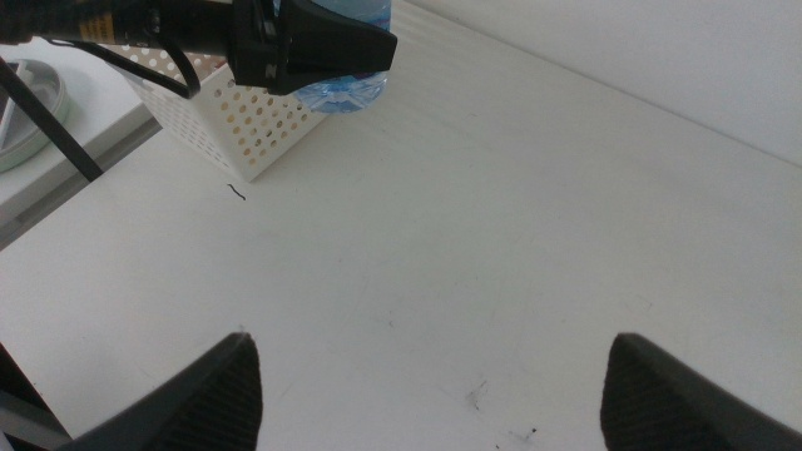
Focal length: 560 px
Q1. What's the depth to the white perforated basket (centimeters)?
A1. 55.3 centimetres

